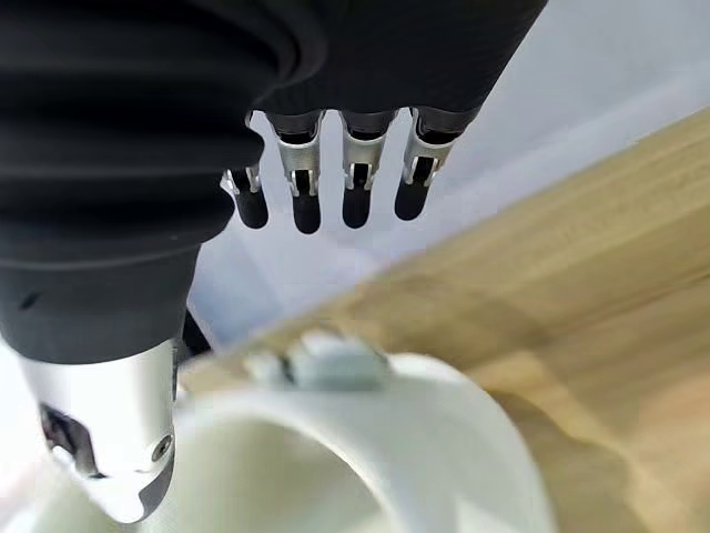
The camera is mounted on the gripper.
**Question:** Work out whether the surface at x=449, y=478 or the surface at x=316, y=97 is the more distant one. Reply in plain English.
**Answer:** Depth comparison of the surface at x=449, y=478 and the surface at x=316, y=97: the farther is the surface at x=449, y=478.

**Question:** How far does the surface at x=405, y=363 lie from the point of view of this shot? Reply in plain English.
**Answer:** Relative to the camera, the surface at x=405, y=363 sits at a depth of 19.0 cm.

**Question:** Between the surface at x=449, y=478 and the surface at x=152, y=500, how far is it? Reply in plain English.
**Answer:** The estimated distance from the surface at x=449, y=478 to the surface at x=152, y=500 is 11.8 cm.

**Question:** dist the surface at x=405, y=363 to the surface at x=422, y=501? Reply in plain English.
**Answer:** The 3D distance between the surface at x=405, y=363 and the surface at x=422, y=501 comes to 7.2 cm.

